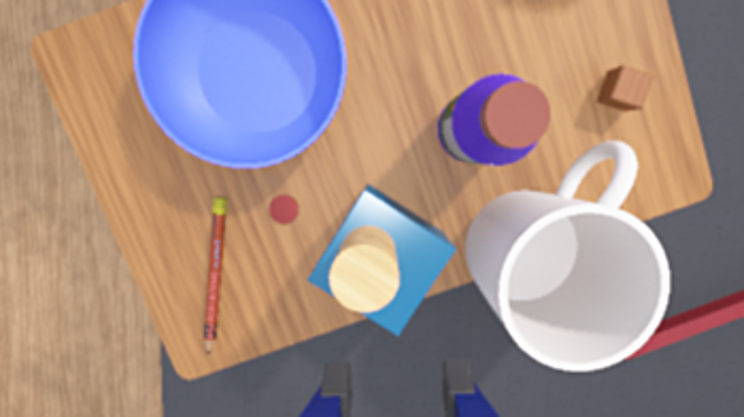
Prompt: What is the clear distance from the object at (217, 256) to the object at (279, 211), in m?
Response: 0.03 m

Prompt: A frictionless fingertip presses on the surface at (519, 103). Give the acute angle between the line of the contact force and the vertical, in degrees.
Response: 0 degrees

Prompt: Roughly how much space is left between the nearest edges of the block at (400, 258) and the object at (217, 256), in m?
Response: 0.07 m

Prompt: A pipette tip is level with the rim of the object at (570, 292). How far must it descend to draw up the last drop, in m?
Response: 0.10 m

